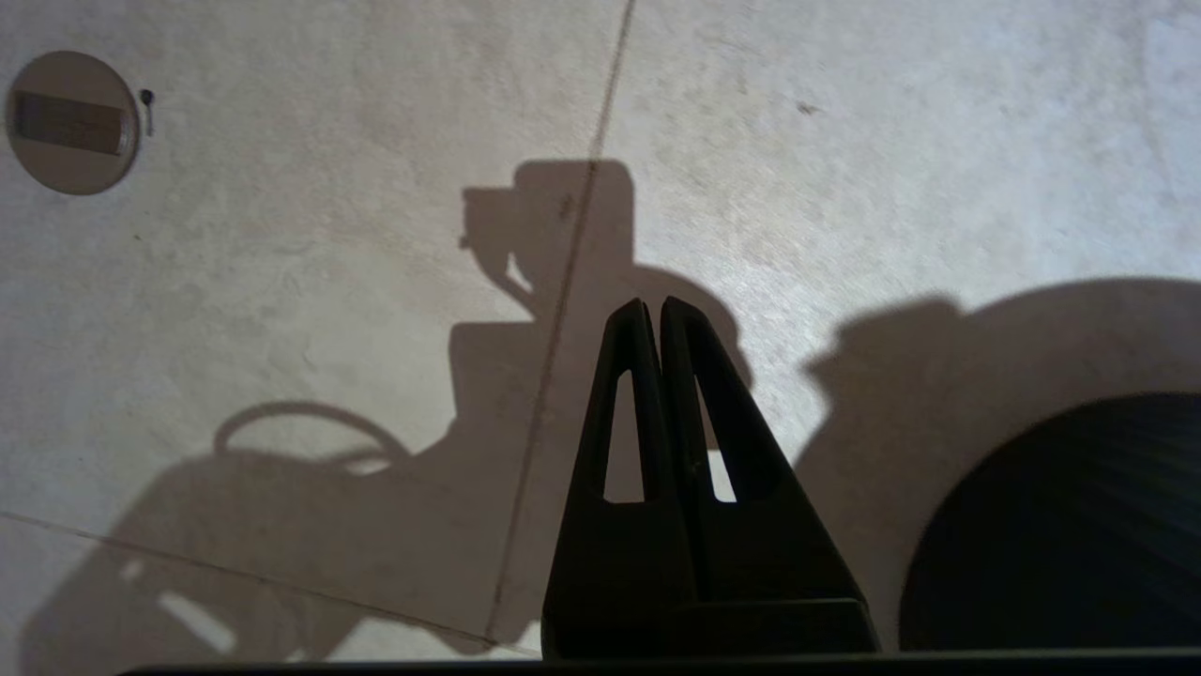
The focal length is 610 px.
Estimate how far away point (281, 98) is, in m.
0.25
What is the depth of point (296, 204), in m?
0.26
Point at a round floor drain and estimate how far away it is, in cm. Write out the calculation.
Position in the image: (68, 109)
Edges: (72, 52), (72, 193)
Span in pixels = 193 - 52 = 141 px
Real span ≈ 5.9 cm
Distance = focal length · real span / span in pixels = 610 · 5.9 / 141 = 25.5 cm
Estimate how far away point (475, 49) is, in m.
0.24
